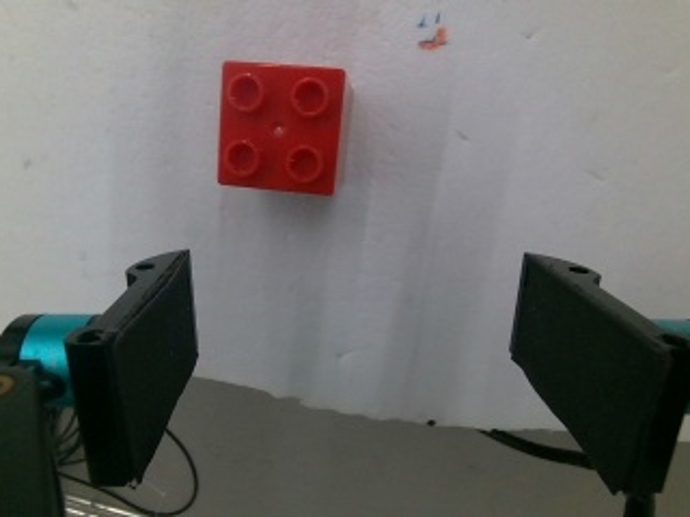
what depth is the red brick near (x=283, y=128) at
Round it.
The camera is separated from the red brick near (x=283, y=128) by 5 inches.
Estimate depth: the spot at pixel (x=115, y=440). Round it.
Along the camera's viewing axis, the spot at pixel (x=115, y=440) is 3 inches out.
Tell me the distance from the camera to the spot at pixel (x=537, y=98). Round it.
The spot at pixel (x=537, y=98) lies at roughly 6 inches from the camera.
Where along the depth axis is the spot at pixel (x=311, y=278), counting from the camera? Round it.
In this image, the depth of the spot at pixel (x=311, y=278) is roughly 6 inches.
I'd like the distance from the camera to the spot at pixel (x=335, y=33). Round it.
The depth at the spot at pixel (x=335, y=33) is 6 inches.
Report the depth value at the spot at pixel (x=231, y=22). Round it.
Looking through the camera, the spot at pixel (x=231, y=22) is about 6 inches away.
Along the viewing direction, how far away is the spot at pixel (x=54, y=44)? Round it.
Relative to the camera, the spot at pixel (x=54, y=44) sits at a depth of 6 inches.
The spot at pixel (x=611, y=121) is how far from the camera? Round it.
The picture puts the spot at pixel (x=611, y=121) at a depth of 6 inches.
